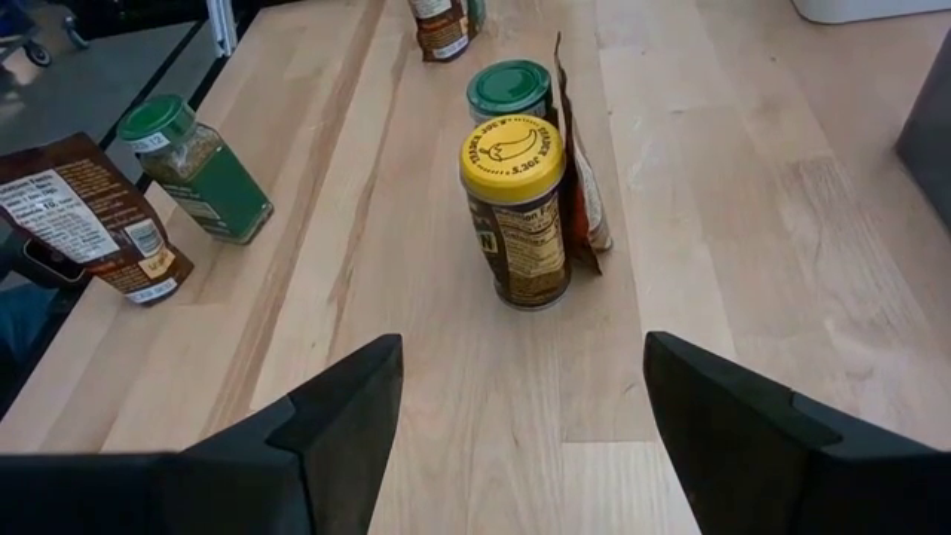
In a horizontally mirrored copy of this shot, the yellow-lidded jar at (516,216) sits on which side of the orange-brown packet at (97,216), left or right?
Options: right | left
left
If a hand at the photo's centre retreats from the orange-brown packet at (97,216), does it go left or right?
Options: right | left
right
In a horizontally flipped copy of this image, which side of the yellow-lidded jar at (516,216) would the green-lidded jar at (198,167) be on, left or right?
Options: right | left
right
